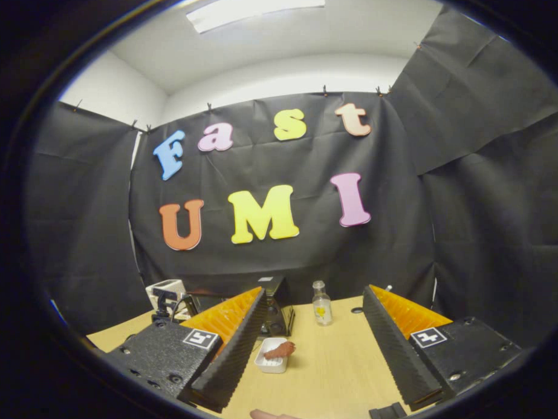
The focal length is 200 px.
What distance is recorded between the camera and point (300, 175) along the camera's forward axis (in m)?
1.005

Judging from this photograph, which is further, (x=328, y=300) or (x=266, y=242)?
(x=266, y=242)

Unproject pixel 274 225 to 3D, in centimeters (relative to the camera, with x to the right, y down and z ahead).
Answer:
(-2.2, 9.2, 98.1)

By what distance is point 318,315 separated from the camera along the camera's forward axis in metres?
0.565

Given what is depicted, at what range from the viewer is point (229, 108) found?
44.16 inches

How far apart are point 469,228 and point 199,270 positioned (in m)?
1.359

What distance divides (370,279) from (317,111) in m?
1.160

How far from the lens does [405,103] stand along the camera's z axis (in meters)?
0.826

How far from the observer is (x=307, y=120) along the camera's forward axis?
41.57 inches

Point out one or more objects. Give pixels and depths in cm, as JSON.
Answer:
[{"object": "meat", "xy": [280, 350], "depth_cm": 36.7}, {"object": "oven", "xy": [277, 312], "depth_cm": 51.2}]

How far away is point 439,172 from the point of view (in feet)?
2.264

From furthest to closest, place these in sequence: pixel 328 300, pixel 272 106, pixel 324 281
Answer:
1. pixel 272 106
2. pixel 324 281
3. pixel 328 300

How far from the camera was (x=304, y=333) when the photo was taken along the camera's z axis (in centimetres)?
52.4

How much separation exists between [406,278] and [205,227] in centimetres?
114.1

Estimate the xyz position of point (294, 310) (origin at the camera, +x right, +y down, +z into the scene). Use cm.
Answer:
(5.1, 50.0, 74.0)

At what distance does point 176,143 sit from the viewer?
108.6cm

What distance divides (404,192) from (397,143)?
35.3 cm
